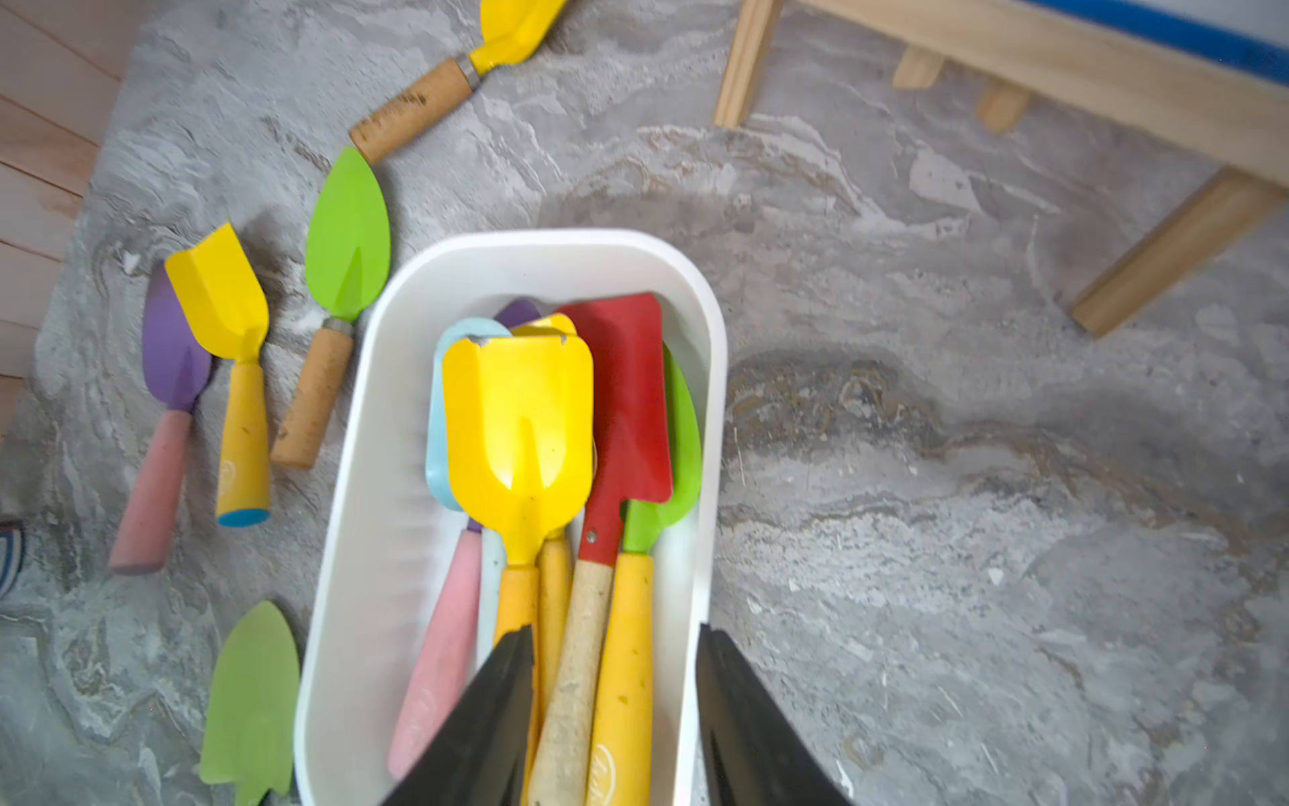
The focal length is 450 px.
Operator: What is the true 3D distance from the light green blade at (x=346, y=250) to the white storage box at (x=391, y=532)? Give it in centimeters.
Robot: 19 cm.
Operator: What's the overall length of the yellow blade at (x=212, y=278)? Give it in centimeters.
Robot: 9 cm.
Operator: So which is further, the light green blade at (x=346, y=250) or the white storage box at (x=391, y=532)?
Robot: The light green blade.
